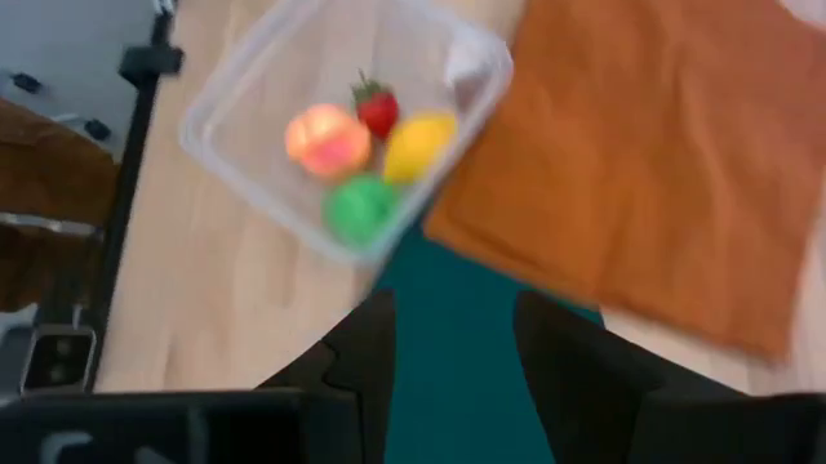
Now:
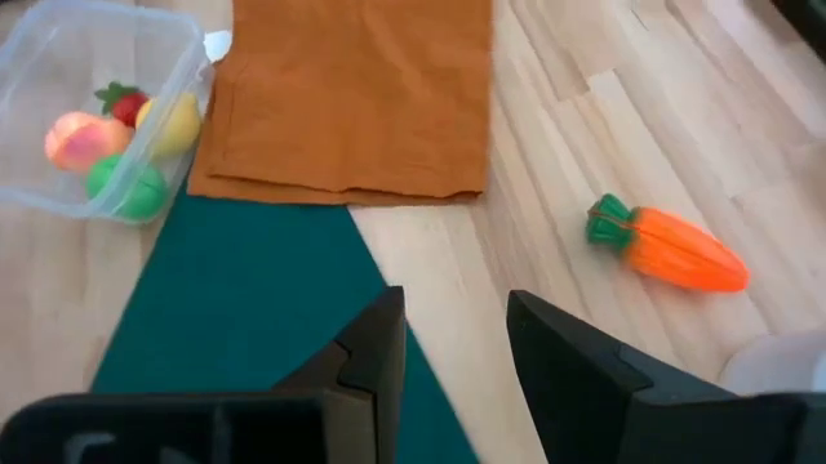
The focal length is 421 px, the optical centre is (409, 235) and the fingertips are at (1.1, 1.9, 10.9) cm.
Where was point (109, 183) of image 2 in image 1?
[382, 238]
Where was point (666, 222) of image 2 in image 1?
out of view
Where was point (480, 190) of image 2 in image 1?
[771, 350]
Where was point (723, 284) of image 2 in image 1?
out of view
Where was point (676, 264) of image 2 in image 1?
out of view
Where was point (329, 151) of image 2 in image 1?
[594, 234]
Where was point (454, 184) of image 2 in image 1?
[740, 330]
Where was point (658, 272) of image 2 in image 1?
out of view
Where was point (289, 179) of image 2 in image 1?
[540, 256]
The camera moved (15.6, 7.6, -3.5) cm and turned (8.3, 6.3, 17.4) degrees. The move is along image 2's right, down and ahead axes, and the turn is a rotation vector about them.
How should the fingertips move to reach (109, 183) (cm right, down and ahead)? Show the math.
Match in image 1: (382, 238)
Lens distortion: small
With the camera's turn undone = (382, 238) rotated by (-8.3, -6.3, -17.4) degrees = (347, 314)
Parallax in x = 347 - 109 = 238 px
Pixels from centre = 347 - 409 = -62 px
Depth = (focal length × move right - pixels from centre × move ahead) / parallax = (421 × 15.6 - (-62) × (-3.5)) / 238 = (6567.6 - 217) / 238 = 6350.6 / 238 = 26.7 cm
Right of the camera ≈ -19.3 cm
Down from the camera ≈ -3.3 cm
Offset = (right, down, depth) - fingertips = (-19.3, -3.3, 26.7) - (1.1, 1.9, 10.9) = (-20.4, -5.2, 15.8) cm
Between the fingers? no
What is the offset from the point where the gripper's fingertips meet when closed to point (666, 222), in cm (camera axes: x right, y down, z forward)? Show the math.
Match in image 1: out of view, so can't triangulate
Estimated depth ≈ 24.4 cm
Right of the camera = (x - centre x) × depth / focal length = (666 - 409) × 24.4 / 421 = 14.9 cm
Down from the camera = (y - centre y) × depth / focal length = (222 - 235) × 24.4 / 421 = -0.8 cm
Offset = (right, down, depth) - fingertips = (14.9, -0.8, 24.4) - (1.1, 1.9, 10.9) = (13.8, -2.7, 13.5) cm
Between the fingers? no
